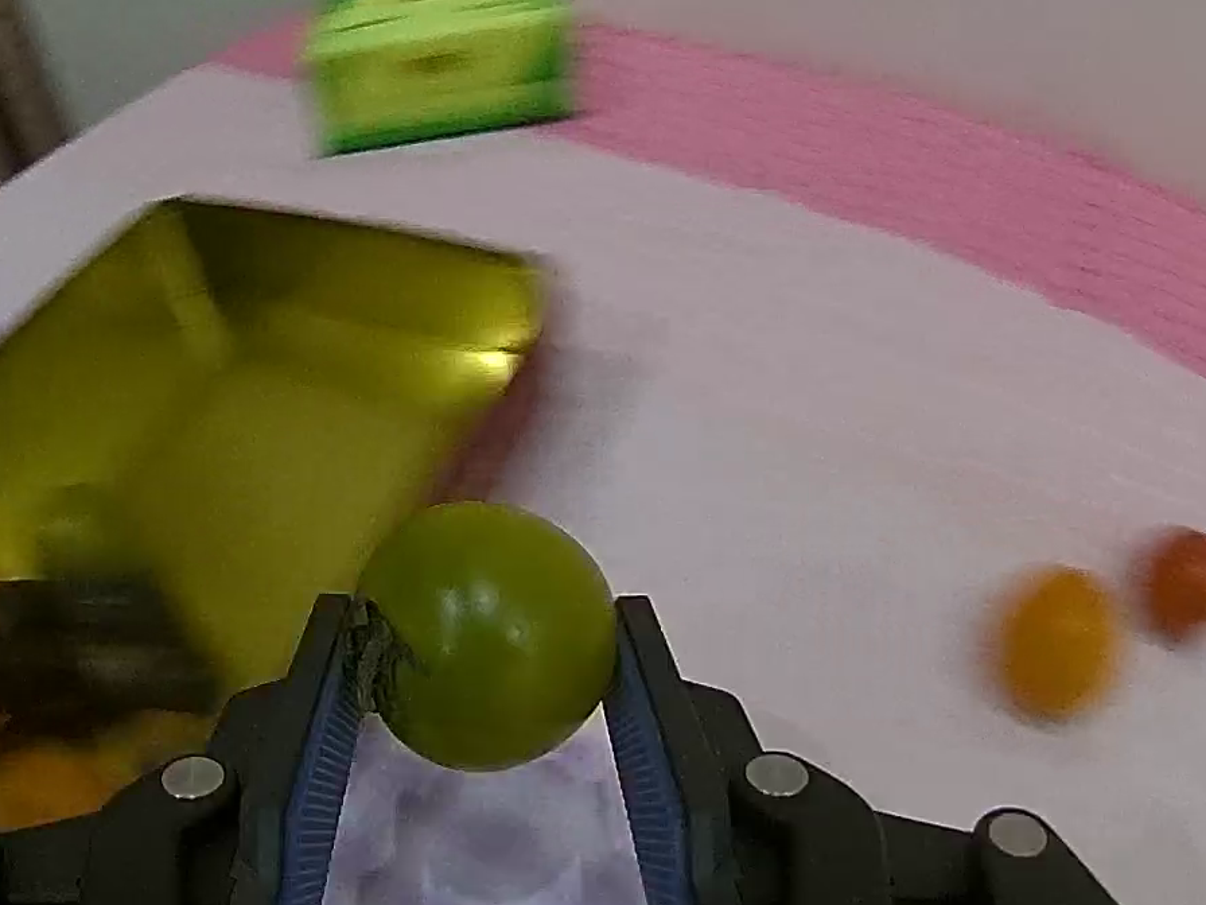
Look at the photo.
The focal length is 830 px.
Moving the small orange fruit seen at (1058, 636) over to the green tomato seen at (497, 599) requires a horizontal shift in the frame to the left.
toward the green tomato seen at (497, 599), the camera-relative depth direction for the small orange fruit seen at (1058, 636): closer
